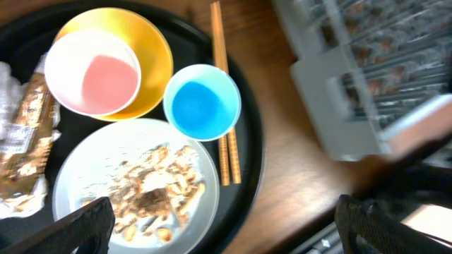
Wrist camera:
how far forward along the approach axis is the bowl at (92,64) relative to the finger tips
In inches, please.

Roughly 7.1 in.

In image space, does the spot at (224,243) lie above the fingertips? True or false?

False.

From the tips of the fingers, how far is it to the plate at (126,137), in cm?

Roughly 22.3 cm.

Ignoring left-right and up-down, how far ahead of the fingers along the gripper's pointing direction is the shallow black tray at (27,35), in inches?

Roughly 8.0 in.

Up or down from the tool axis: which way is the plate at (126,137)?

Down.

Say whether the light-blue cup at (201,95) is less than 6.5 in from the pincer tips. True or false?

False.

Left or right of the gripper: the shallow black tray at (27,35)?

Left.

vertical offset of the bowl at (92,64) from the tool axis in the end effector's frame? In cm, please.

Up by 2.5 cm.

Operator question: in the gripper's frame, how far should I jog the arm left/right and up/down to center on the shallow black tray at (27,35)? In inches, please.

Left by 8.8 in and up by 2.1 in.

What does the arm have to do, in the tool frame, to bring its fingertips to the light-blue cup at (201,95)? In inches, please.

Left by 1.3 in, down by 1.0 in and forward by 8.8 in.

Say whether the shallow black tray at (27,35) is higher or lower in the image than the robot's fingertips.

Higher.

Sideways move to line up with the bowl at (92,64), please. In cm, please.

Left by 14.5 cm.

